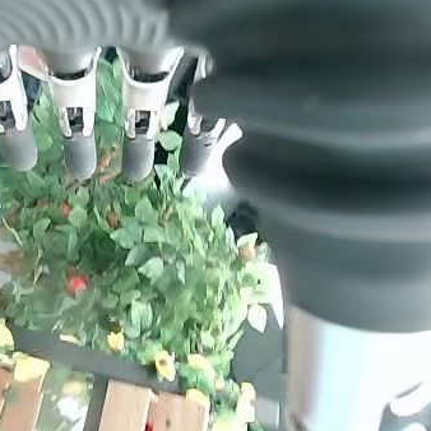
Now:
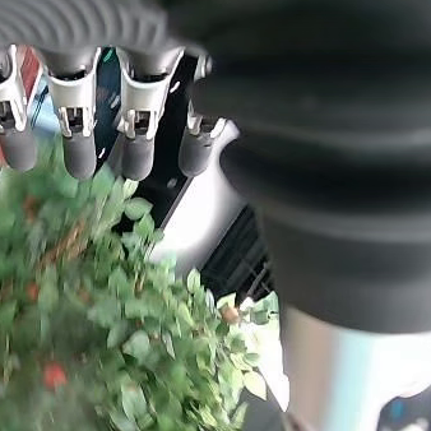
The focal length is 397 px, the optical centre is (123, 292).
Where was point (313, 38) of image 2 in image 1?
on the gripper
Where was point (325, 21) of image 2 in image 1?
on the gripper
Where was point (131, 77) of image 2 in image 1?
on the gripper
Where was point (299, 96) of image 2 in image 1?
on the gripper
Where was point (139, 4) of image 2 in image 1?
on the gripper
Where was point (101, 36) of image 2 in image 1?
on the gripper
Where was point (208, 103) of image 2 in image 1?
on the gripper
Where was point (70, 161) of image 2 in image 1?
on the gripper
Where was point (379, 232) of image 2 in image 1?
on the gripper
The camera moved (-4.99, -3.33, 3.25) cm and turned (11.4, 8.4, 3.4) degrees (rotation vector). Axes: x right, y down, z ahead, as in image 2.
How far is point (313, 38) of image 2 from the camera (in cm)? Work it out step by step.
In image 1: it moves with the camera, so can't triangulate
Estimated depth ≈ 4.7 cm
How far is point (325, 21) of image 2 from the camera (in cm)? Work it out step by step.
In image 1: it moves with the camera, so can't triangulate
Estimated depth ≈ 4.5 cm
